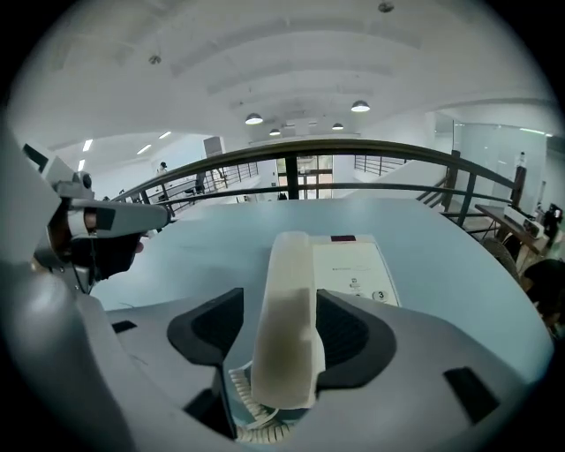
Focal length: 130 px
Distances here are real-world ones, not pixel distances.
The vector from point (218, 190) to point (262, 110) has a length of 3.93 m.
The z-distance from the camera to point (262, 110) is 4.69 m.
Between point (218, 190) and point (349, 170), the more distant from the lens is point (349, 170).
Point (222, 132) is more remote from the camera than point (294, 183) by 3.71 m.
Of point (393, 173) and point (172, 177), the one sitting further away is point (393, 173).
